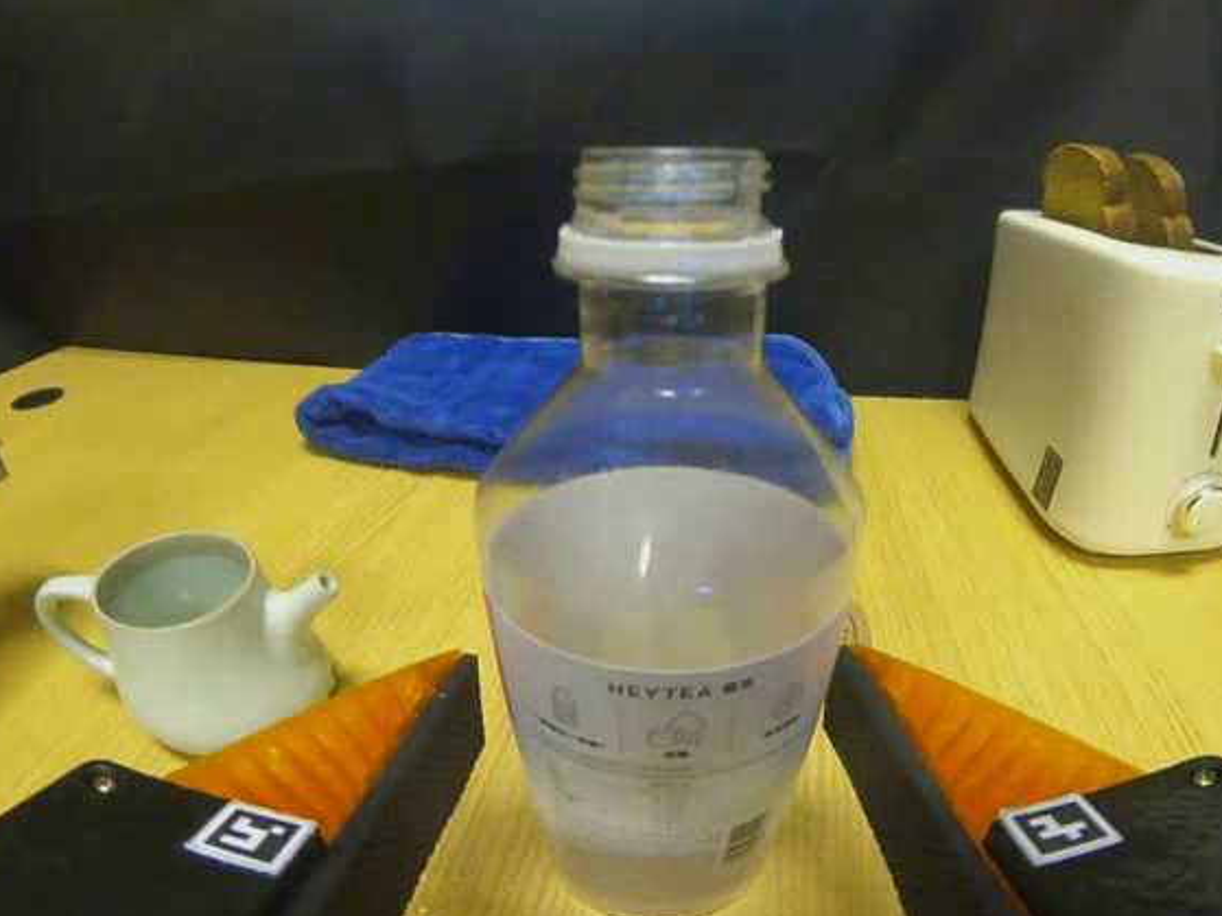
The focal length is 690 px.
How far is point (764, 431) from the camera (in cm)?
9.3
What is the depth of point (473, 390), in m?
0.426
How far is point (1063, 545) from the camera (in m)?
0.298
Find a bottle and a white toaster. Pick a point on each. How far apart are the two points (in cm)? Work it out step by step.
Bottle: at (667, 495), depth ≈ 8.7 cm
White toaster: at (1142, 335), depth ≈ 23.9 cm
Gap in the image plane ≈ 20.8 cm
Depth gap = 23.9 - 8.7 = 15.2 cm
Straight-line distance = sqrt(gap in the image plane^2 + depth gap^2) = sqrt(20.8^2 + 15.2^2) = 25.8 cm
